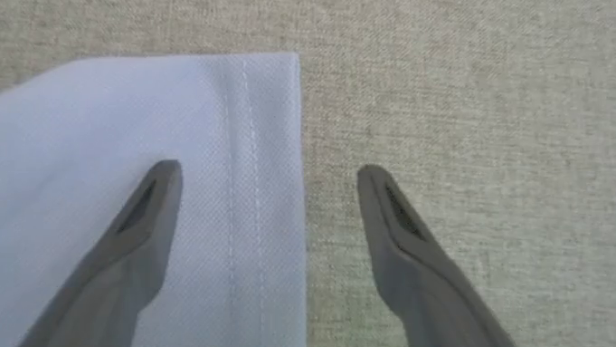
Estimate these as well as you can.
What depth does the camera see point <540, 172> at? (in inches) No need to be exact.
5
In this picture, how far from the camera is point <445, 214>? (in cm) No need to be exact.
13
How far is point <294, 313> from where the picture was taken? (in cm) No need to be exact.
11
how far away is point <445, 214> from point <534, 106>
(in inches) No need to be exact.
2
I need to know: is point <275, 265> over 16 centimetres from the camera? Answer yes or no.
No
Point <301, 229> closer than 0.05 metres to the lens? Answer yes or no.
No
